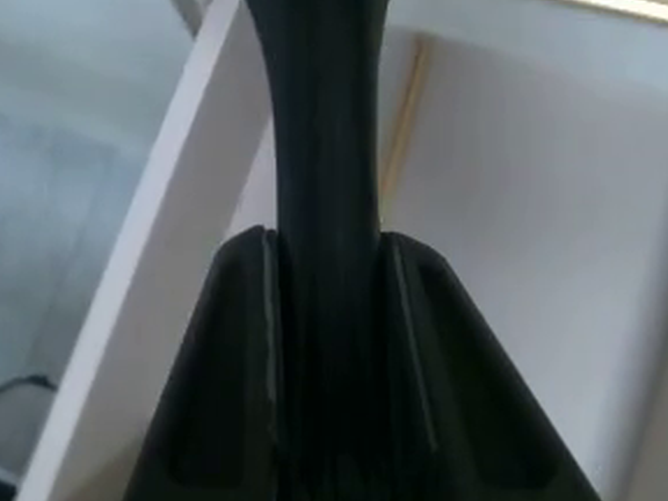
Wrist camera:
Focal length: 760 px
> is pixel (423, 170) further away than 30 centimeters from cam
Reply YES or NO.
YES
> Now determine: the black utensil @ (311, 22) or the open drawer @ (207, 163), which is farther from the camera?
the open drawer
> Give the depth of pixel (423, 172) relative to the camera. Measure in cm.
60.0 centimeters
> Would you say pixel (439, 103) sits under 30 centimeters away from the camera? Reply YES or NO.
NO
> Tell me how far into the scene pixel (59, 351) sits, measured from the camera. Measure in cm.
101.7 centimeters
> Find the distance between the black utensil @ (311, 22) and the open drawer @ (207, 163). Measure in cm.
38.1 centimeters
